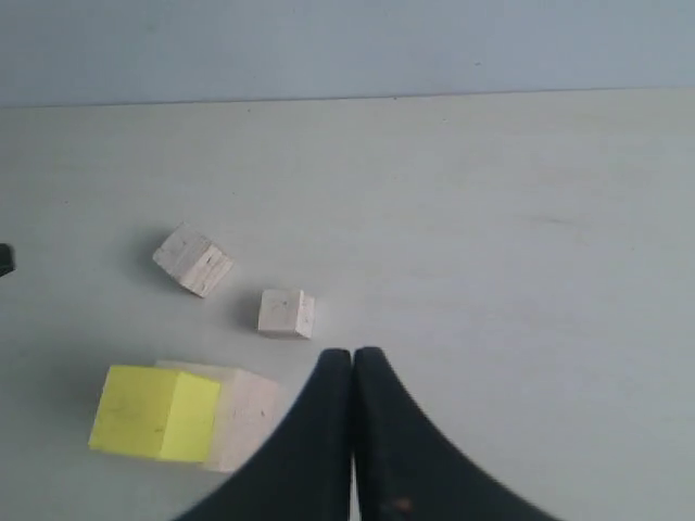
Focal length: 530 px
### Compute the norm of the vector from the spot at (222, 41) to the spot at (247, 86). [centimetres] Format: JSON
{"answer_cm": 7.4}

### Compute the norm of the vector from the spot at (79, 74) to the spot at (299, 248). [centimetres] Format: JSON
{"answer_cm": 37.7}

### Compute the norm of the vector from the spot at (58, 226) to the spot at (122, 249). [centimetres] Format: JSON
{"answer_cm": 11.4}

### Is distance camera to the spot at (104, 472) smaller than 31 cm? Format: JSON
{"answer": false}

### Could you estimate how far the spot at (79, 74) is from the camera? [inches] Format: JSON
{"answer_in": 26.6}

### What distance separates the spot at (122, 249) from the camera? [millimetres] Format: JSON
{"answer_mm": 628}

